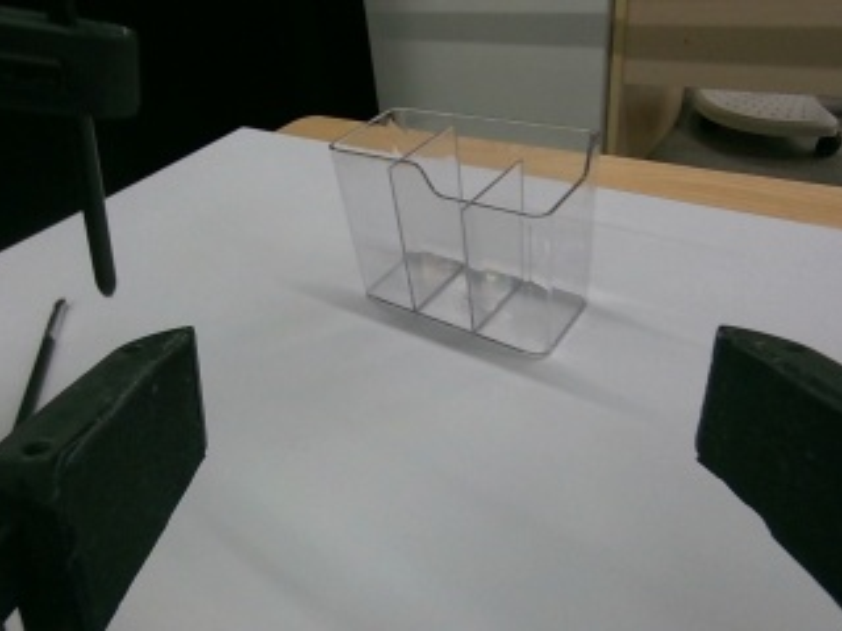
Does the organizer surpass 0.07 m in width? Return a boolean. true
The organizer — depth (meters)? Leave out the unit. 0.295
